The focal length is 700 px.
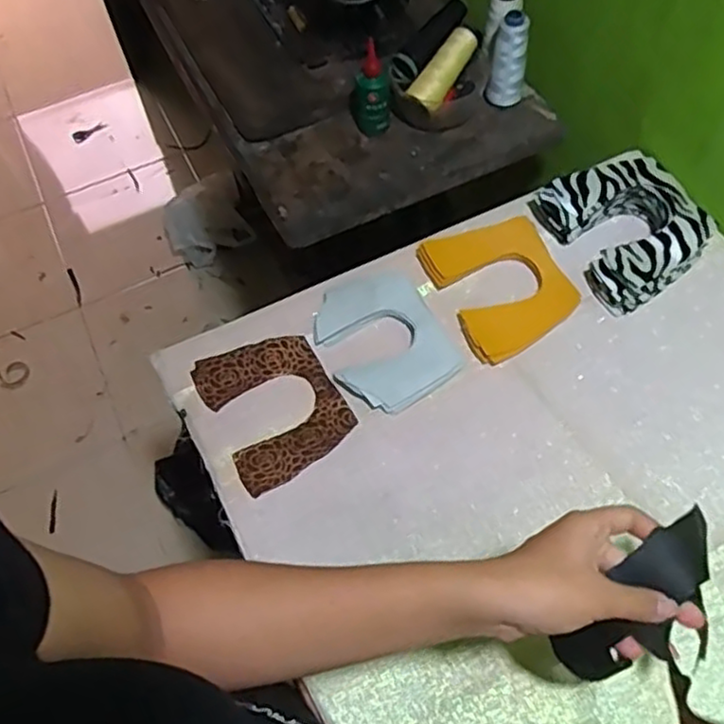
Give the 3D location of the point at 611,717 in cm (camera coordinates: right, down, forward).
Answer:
(19.2, 27.4, 53.2)

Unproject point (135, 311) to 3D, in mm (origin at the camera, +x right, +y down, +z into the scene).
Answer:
(-571, -126, 1754)

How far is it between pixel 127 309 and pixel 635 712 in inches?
59.86

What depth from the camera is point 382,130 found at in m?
0.918

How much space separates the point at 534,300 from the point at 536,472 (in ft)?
0.631

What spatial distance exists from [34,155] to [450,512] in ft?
6.590

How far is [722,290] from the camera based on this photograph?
747 millimetres

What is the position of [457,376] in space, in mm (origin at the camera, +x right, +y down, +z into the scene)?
(96, 14, 700)

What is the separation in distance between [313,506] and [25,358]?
4.392 feet

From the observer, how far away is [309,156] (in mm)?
887

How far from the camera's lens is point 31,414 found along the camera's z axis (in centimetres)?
163.9

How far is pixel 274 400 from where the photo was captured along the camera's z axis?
2.297 ft

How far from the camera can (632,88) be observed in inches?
31.85

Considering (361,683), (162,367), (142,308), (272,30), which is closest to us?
(361,683)

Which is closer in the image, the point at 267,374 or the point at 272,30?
the point at 267,374

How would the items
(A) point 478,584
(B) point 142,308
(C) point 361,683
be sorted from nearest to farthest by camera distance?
(A) point 478,584, (C) point 361,683, (B) point 142,308

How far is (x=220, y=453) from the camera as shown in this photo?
26.32 inches

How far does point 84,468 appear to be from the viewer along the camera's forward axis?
1570 millimetres

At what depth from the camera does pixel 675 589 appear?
40.6 cm

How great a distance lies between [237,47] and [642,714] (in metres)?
0.987

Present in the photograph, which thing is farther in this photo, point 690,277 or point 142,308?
point 142,308

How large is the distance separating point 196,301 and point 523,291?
1.164 meters
